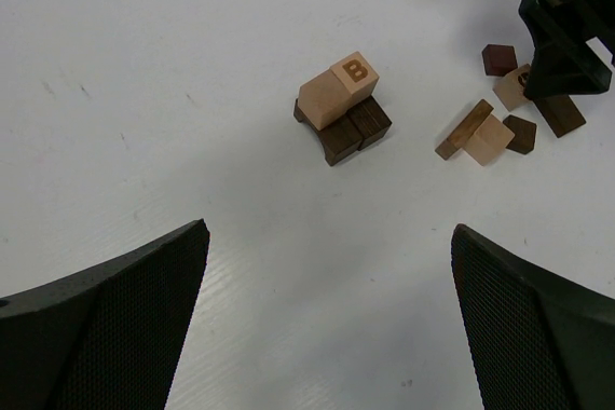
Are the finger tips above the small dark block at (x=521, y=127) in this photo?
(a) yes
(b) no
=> (b) no
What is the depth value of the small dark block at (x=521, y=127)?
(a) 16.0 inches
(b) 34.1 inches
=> (a) 16.0 inches
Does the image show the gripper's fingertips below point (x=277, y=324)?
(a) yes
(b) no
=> (b) no
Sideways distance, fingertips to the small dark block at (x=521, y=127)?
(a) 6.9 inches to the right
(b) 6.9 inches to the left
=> (a) 6.9 inches to the right
